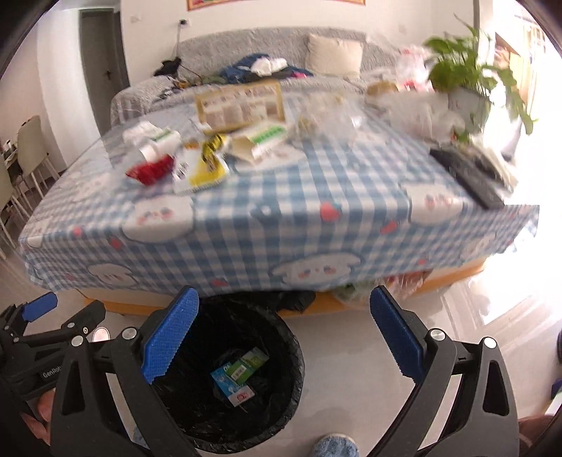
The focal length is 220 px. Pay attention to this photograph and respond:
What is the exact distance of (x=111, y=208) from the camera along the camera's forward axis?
228mm

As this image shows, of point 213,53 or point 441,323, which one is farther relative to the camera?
point 213,53

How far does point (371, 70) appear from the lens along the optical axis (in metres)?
1.338

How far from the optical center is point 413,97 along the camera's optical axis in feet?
1.365

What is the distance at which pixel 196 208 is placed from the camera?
0.220m

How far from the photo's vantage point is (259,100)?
33.6 cm

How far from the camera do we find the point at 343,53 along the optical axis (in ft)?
3.905

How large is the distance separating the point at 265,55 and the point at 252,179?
1417 mm

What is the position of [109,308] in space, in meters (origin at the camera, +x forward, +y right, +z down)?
(0.420, -0.493, 0.222)

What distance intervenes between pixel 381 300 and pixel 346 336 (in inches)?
21.49

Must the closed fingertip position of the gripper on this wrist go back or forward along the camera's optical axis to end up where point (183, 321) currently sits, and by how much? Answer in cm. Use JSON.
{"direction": "back", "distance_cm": 4.1}

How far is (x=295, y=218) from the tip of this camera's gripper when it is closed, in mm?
100

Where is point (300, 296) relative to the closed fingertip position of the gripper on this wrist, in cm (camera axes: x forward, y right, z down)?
(30.4, 2.7, 10.3)

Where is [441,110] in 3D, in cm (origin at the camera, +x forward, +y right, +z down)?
(34.6, 35.6, -27.2)

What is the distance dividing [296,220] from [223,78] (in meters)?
1.376

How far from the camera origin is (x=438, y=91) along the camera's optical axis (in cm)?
37.1

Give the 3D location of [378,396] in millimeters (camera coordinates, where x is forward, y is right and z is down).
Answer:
(417, 249, 452)

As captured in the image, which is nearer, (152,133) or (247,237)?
(247,237)

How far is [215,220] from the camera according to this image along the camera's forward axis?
0.212 meters

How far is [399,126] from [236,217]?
412 millimetres

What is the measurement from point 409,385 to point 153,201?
28.92 inches

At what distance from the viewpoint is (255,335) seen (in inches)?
15.96

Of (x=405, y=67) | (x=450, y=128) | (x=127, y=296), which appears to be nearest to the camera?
(x=450, y=128)

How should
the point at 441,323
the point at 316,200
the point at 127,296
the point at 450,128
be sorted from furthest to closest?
the point at 441,323 → the point at 127,296 → the point at 450,128 → the point at 316,200

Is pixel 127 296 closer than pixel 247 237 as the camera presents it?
No

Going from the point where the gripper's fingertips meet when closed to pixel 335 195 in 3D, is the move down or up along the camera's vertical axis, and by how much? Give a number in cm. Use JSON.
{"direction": "up", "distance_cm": 7.3}

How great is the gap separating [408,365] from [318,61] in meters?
1.773
